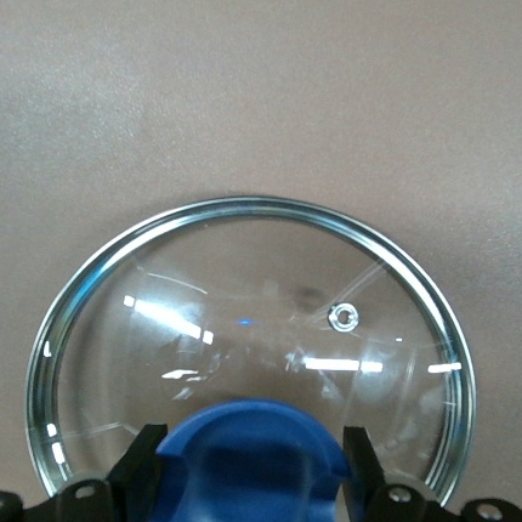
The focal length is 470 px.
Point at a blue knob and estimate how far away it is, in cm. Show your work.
Location: (247, 475)
Edge pixels: (162, 486), (338, 486)
Apparent span = 338 - 162 = 176 px
True span ≈ 5.2 cm
Distance from the camera = focal length · true span / apparent span = 470 · 5.2 / 176 = 13.9 cm
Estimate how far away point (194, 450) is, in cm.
14.1
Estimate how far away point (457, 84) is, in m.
0.17
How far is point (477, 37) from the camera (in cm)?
16.5
